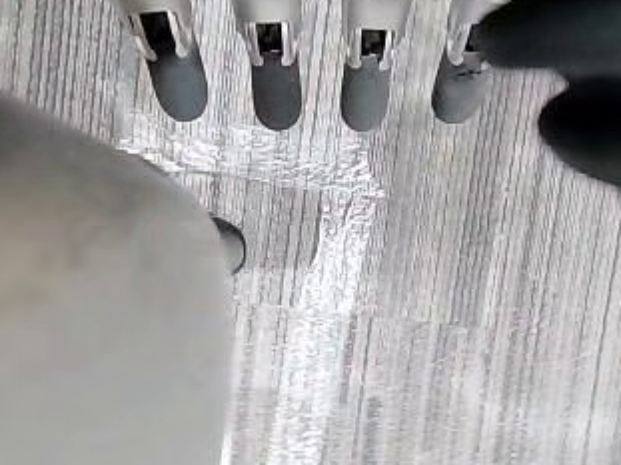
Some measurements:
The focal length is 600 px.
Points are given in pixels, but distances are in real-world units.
The distance of point (394, 136) from point (416, 306) is about 17.3 cm.
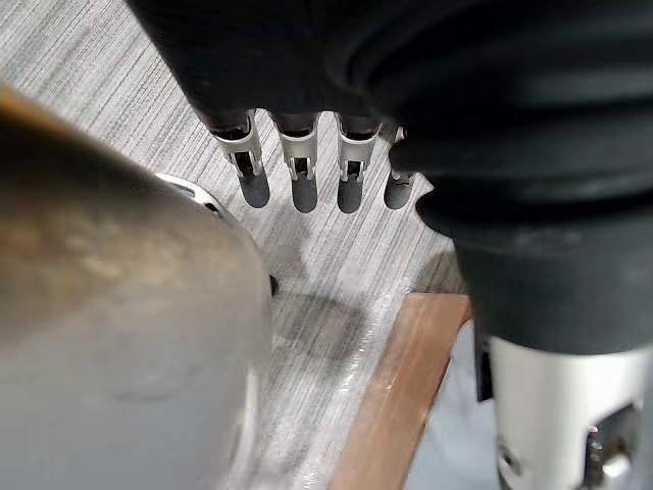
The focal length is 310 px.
The distance of point (252, 85) from point (315, 70) is about 2.0 cm.
